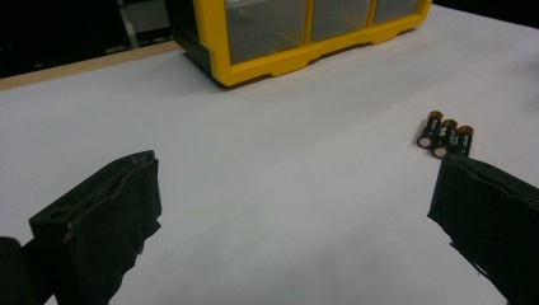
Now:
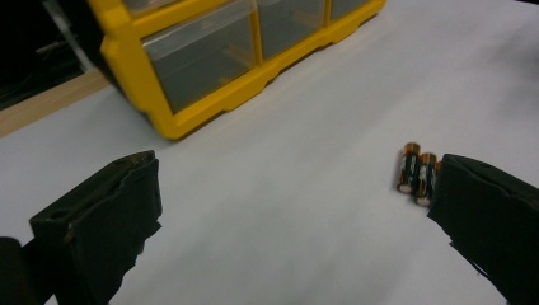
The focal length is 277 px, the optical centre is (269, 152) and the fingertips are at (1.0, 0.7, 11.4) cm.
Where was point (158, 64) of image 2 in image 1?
[229, 14]
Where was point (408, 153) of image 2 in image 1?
[430, 118]
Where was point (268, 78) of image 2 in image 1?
[311, 57]
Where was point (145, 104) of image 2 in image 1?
[212, 43]
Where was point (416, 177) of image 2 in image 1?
[436, 133]
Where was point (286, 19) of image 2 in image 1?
[333, 20]
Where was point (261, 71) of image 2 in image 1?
[306, 49]
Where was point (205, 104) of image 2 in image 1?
[256, 63]
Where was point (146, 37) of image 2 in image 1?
out of view
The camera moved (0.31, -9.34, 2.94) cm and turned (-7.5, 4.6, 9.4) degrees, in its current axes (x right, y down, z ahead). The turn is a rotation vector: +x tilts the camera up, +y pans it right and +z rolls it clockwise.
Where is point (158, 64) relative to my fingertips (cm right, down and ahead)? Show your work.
Same point in image 1: (229, 14)
Lens distortion: small
Corrected for the turn = (229, 14) rotated by (7.5, -4.6, -9.4) degrees = (174, -26)
Shift in y = -26 - 64 = -90 px
Pixels from centre = -26 - 152 = -178 px
Depth = (focal length × move down - pixels from centre × move ahead) / shift = (277 × (-9.34) - (-178) × 2.94) / (-90) = (-2587.18 - (-523.32)) / (-90) = -2063.86 / (-90) = 22.9 cm
Right of the camera = (x - centre x) × depth / focal length = (158 - 269) × 22.9 / 277 = -9.2 cm
Down from the camera = (y - centre y) × depth / focal length = (64 - 152) × 22.9 / 277 = -7.3 cm
Offset = (right, down, depth) - fingertips = (-9.2, -7.3, 22.9) - (1.0, 0.7, 11.4) = (-10.2, -8.0, 11.5) cm
Between the fingers? no
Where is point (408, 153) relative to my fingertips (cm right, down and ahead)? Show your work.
Same point in image 1: (430, 118)
Lens distortion: small
Corrected for the turn = (430, 118) rotated by (7.5, -4.6, -9.4) degrees = (395, 59)
Shift in y = 59 - 153 = -94 px
Pixels from centre = 59 - 152 = -93 px
Depth = (focal length × move down - pixels from centre × move ahead) / shift = (277 × (-9.34) - (-93) × 2.94) / (-94) = (-2587.18 - (-273.42)) / (-94) = -2313.76 / (-94) = 24.6 cm
Right of the camera = (x - centre x) × depth / focal length = (408 - 269) × 24.6 / 277 = 12.3 cm
Down from the camera = (y - centre y) × depth / focal length = (153 - 152) × 24.6 / 277 = 0.1 cm
Offset = (right, down, depth) - fingertips = (12.3, 0.1, 24.6) - (1.0, 0.7, 11.4) = (11.3, -0.6, 13.2) cm
Between the fingers? no
